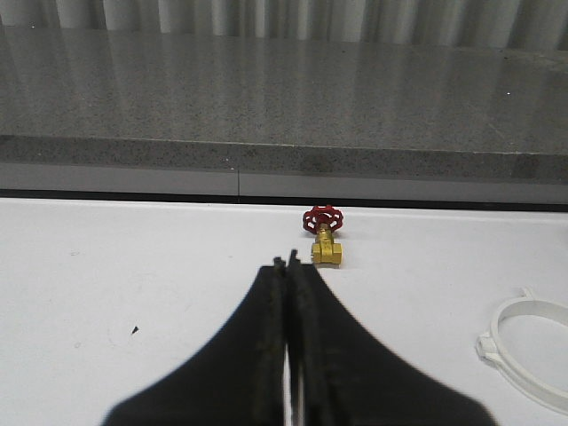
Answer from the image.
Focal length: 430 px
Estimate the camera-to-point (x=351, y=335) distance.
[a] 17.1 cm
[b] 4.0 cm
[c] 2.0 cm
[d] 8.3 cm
d
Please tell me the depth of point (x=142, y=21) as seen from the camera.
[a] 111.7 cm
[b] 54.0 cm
a
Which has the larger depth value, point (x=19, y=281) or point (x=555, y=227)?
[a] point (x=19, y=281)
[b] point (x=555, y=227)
b
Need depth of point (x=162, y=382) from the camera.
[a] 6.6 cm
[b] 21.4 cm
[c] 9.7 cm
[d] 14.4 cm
a
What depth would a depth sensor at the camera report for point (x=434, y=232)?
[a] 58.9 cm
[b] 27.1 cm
a
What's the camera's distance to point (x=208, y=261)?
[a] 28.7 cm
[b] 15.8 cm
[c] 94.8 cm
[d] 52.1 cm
d
